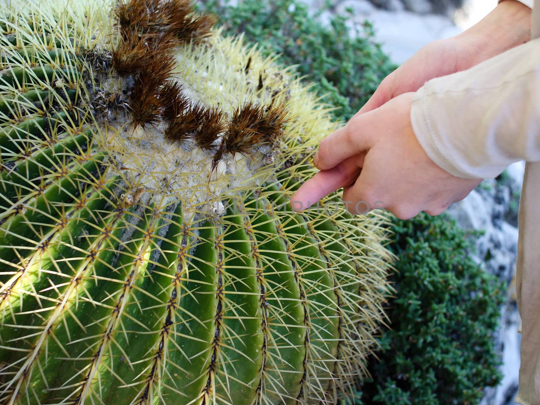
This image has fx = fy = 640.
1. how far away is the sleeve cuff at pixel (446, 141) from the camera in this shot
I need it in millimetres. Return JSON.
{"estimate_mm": 520}
